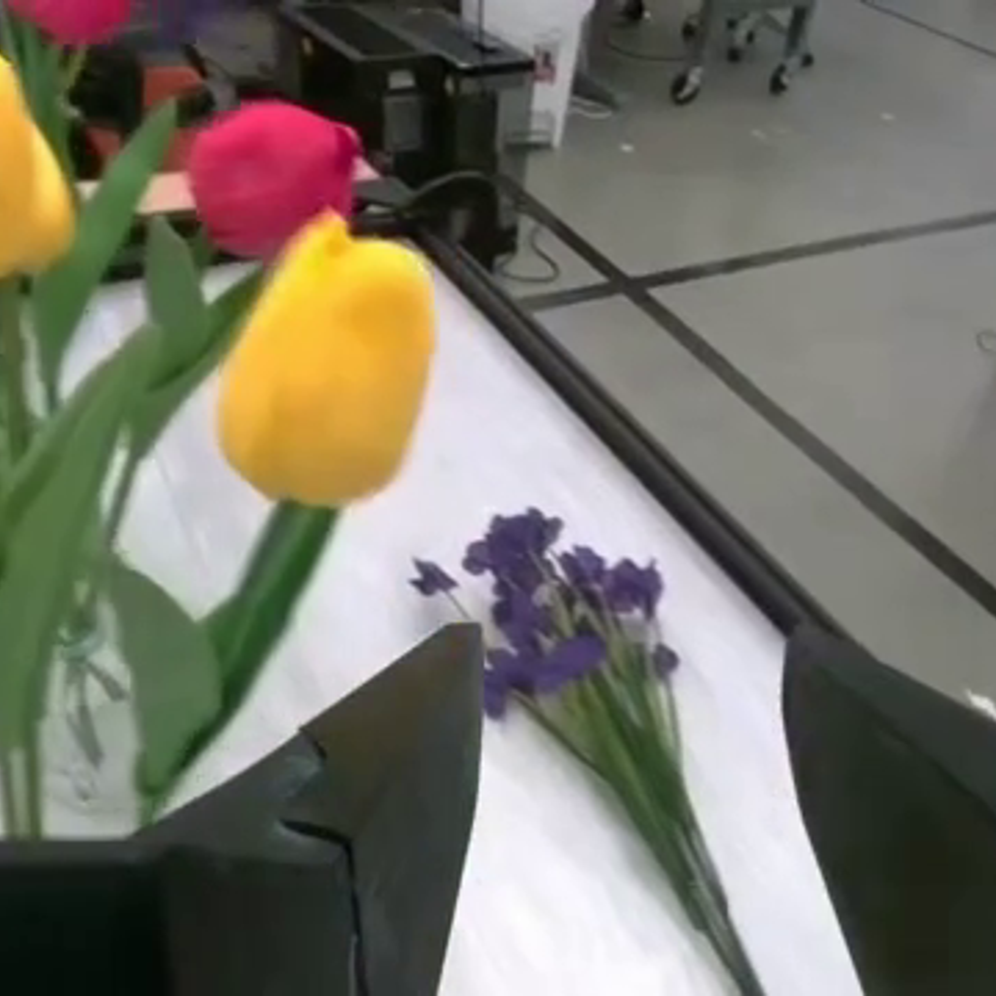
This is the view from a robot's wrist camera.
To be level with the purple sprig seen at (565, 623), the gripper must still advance 30 cm.
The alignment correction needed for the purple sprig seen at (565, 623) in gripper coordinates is 1 cm to the left and 16 cm down.
